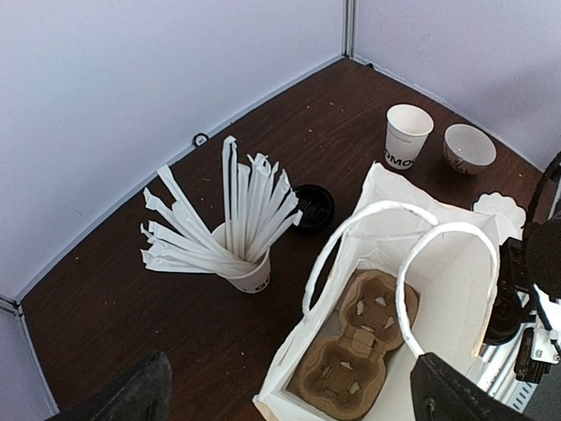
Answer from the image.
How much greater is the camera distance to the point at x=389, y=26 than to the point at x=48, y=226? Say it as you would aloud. Eighteen centimetres.
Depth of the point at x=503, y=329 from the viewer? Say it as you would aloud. Twenty-seven centimetres.
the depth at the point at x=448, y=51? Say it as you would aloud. Sixty-one centimetres.
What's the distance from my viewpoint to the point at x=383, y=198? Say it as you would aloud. Twenty-three centimetres.
